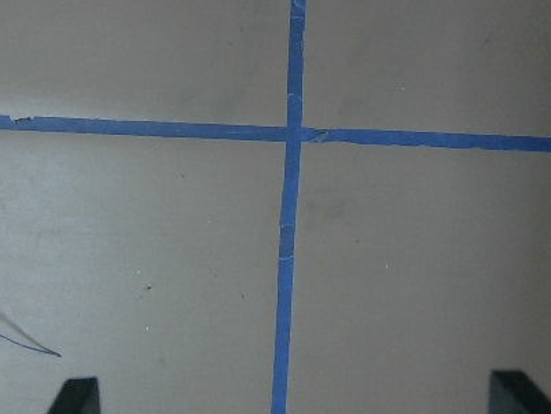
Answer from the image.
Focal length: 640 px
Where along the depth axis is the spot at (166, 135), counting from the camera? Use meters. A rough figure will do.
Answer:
~0.43 meters.
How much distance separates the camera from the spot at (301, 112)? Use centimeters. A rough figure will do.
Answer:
~43 centimeters.
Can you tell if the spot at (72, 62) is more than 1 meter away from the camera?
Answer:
No.
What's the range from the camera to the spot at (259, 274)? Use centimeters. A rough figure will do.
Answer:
~45 centimeters.
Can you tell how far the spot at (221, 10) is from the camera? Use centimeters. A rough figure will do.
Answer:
~41 centimeters.
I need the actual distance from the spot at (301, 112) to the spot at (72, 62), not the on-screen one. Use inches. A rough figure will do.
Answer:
~6 inches.
